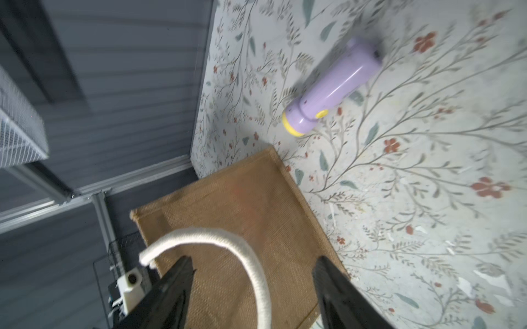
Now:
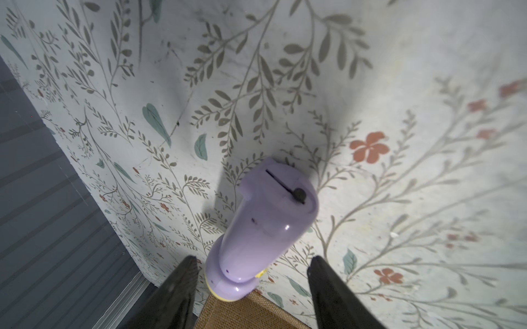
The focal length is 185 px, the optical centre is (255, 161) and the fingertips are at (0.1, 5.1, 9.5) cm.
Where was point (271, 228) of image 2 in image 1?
[356, 63]
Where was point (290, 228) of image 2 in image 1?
[365, 68]
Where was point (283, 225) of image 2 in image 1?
[364, 64]
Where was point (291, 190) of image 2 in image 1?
[374, 50]
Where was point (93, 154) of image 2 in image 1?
[239, 27]
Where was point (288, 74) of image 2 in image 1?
out of view
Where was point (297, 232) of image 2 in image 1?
[366, 72]
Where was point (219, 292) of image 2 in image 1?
[291, 118]
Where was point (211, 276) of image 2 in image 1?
[291, 108]
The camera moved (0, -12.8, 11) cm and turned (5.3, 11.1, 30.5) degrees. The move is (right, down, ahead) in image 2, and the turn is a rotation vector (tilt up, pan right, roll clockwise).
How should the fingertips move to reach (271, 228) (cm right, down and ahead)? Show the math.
In image 1: (356, 63)
Lens distortion: small
Without the rotation = (356, 63) rotated by (-5.3, -11.1, -30.5) degrees = (260, 63)
Disparity in y = 63 - 228 = -165 px
Pixels from centre = 63 - 161 = -98 px
Depth = (focal length * move down - pixels from centre * move ahead) / disparity = (185 * (-12.8) - (-98) * 11) / (-165) = (-2368 - (-1078)) / (-165) = -1290 / (-165) = 7.8 cm
Right of the camera ≈ 0.7 cm
Down from the camera ≈ 2.6 cm
Offset = (right, down, depth) - fingertips = (0.7, 2.6, 7.8) - (0.1, 5.1, 9.5) = (0.6, -2.5, -1.7) cm
If I closed now, would that point be between the fingertips? no
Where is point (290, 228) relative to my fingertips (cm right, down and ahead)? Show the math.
In image 1: (365, 68)
Lens distortion: small, but non-square pixels can throw off triangulation
Depth ≈ 8.3 cm
Right of the camera ≈ 1.6 cm
Down from the camera ≈ 2.8 cm
Offset = (right, down, depth) - fingertips = (1.6, 2.8, 8.3) - (0.1, 5.1, 9.5) = (1.5, -2.3, -1.2) cm
If I closed now, would that point be between the fingertips? no
